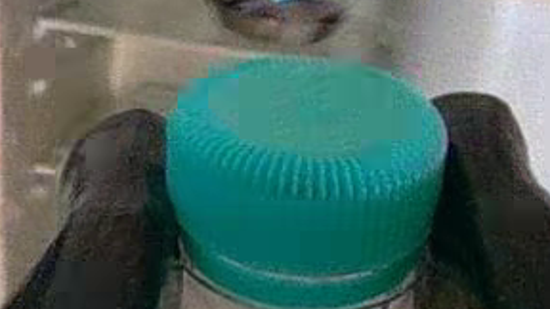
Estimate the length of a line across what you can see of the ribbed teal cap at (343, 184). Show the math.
True size ≈ 2.7 cm
Endpoints: (169, 184), (440, 184)
Size in pixels = 440 - 169 = 271 px
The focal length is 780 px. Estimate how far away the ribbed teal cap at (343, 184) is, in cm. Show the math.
Distance from the camera = focal length × true size / size in pixels = 780 × 2.7 / 271 = 7.8 cm
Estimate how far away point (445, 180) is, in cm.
7.9
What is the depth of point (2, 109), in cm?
71.8
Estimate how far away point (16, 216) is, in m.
0.78
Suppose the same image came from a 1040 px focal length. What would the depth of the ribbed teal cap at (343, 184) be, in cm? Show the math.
Distance from the camera = focal length × true size / size in pixels = 1040 × 2.7 / 271 = 10.4 cm
